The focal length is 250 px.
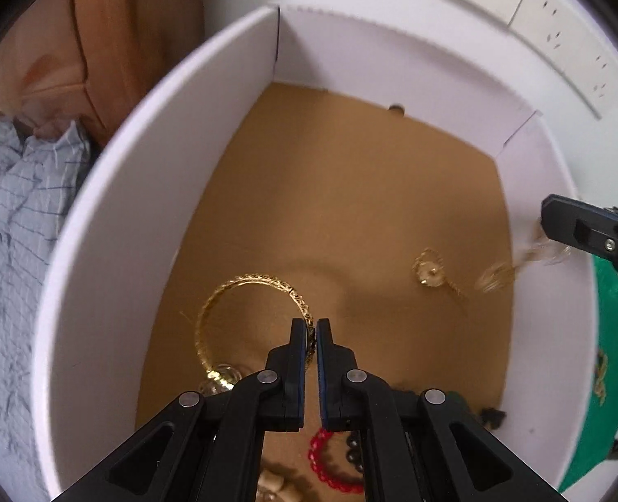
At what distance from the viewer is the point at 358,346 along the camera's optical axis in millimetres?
161

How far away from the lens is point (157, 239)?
135mm

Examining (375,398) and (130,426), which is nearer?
(375,398)

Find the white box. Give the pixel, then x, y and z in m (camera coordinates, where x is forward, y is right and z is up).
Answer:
[118,183], at (0.086, -0.085, 0.031)

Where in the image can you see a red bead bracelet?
(331, 462)

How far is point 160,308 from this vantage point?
151mm

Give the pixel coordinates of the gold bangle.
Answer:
[245,314]

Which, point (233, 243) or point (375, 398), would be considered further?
point (233, 243)

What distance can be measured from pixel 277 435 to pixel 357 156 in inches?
9.06

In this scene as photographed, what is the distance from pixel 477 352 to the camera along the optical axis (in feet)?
0.55

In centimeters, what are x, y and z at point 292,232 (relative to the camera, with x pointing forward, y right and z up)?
(18.1, -1.2, 1.3)

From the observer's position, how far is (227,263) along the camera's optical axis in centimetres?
16.8

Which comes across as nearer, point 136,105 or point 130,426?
point 130,426

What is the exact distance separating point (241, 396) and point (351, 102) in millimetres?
279

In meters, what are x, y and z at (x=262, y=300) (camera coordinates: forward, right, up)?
(0.163, -0.031, -0.033)

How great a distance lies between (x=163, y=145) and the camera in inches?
4.41

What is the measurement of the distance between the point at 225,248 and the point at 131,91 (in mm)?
235

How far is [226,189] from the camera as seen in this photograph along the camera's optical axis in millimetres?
187

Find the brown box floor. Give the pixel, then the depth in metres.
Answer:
(351, 187), 0.201 metres

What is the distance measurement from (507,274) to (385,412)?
0.23 metres

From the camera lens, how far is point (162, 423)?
0.05 m
